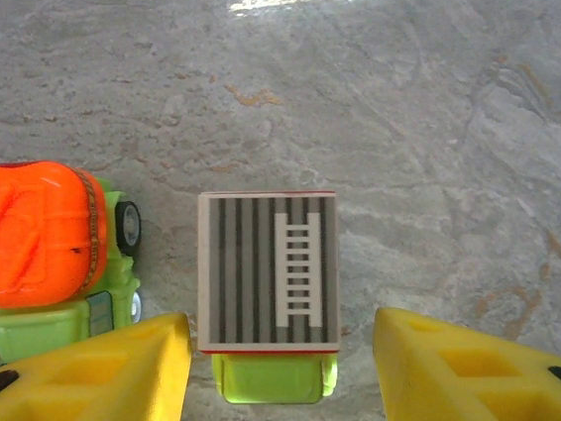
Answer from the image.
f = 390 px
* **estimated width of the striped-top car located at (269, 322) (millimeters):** 25
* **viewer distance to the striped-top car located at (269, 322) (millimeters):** 68
